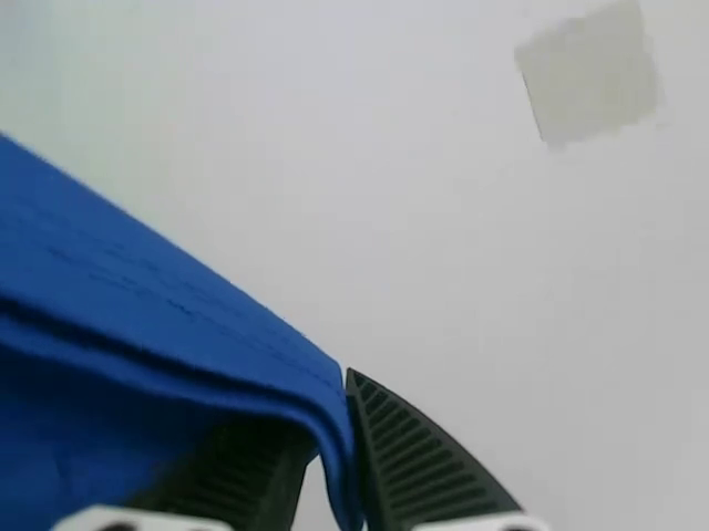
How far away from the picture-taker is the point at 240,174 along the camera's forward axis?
0.26m

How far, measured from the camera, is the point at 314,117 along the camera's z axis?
246 millimetres

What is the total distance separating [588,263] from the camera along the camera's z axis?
0.24 m

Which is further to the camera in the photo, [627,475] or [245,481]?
[627,475]

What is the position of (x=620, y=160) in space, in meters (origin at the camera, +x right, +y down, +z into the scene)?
(0.119, -0.049, 0.234)

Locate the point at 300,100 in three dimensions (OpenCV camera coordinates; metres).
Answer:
(-0.032, -0.082, 0.245)

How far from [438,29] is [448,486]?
212mm

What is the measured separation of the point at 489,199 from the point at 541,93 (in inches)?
2.11

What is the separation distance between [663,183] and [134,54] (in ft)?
0.87

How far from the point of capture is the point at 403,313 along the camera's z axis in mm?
255

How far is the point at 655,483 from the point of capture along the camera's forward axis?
0.819 feet

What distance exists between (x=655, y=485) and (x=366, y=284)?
0.18 meters

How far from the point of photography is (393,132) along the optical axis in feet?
0.80

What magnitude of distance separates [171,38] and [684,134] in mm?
249

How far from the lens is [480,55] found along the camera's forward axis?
234 mm

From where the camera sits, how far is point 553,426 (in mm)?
253

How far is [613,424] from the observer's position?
0.25 meters

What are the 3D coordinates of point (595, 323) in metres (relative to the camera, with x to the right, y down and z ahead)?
(0.111, 0.028, 0.244)

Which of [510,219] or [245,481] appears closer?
[245,481]

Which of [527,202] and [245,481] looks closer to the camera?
[245,481]

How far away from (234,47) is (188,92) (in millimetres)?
32
